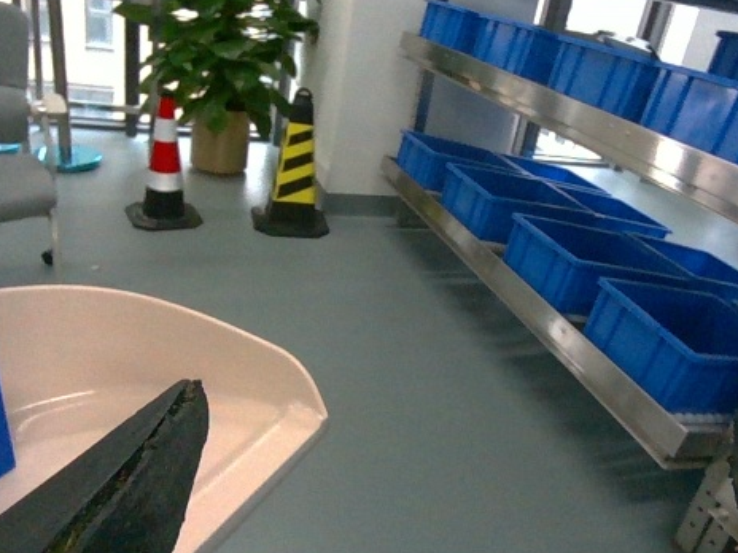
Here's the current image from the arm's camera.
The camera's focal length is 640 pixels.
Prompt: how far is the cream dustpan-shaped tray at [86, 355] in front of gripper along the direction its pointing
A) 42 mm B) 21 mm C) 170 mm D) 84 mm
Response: C)

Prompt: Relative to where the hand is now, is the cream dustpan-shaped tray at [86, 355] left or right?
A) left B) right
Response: A)

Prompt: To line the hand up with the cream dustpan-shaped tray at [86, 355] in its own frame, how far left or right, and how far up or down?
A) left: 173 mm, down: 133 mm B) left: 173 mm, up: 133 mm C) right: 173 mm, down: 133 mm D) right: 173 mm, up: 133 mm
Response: A)

